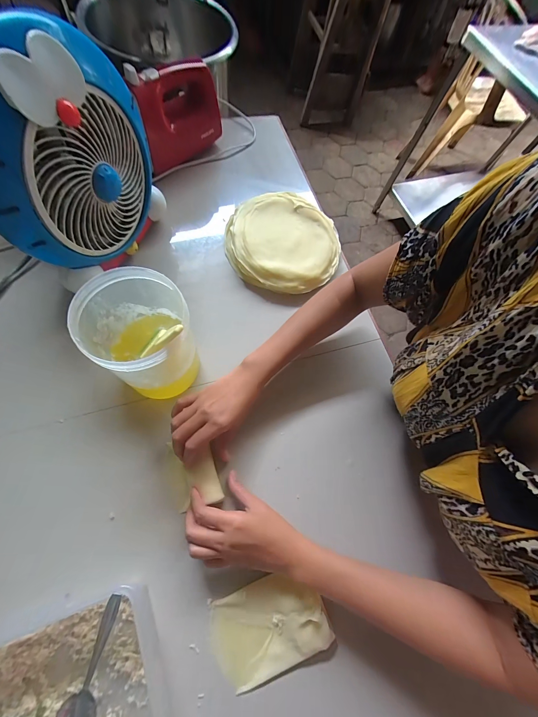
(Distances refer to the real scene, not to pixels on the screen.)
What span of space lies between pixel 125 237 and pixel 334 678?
0.642m

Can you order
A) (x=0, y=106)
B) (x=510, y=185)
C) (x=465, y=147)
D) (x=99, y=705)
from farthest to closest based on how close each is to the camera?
(x=465, y=147) → (x=99, y=705) → (x=0, y=106) → (x=510, y=185)

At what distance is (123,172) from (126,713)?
0.629 meters

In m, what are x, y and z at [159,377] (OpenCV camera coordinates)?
(-0.130, 0.023, 0.332)

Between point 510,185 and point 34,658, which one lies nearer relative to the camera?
point 510,185

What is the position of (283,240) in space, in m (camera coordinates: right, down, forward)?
(0.026, -0.206, 0.489)

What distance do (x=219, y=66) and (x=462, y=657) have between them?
1155 mm

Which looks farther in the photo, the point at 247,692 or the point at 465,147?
the point at 465,147

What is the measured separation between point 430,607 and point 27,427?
512 mm

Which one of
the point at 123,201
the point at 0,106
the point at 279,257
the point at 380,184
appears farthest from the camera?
the point at 380,184

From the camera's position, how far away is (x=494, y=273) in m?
0.227

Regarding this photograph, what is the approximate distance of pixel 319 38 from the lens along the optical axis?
151.6 cm

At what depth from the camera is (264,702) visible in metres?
0.304

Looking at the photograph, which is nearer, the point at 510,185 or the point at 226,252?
the point at 510,185

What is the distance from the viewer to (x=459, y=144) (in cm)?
200.3

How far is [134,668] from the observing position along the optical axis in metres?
0.299

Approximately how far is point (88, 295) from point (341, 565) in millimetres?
392

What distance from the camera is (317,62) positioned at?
5.391 feet

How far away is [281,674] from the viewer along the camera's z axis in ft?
1.026

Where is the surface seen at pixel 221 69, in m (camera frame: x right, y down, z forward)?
(-0.125, -0.754, 0.729)

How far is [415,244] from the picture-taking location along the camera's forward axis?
283 millimetres

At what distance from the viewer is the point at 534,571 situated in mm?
204

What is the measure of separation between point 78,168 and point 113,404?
0.296m
